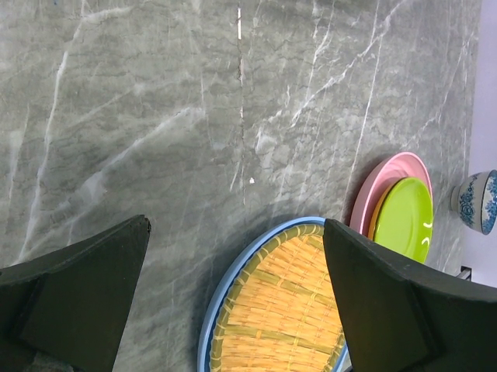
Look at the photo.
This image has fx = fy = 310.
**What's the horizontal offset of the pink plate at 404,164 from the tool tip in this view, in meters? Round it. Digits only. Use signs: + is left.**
-0.21

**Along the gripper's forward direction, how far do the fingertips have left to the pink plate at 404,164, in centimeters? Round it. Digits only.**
20

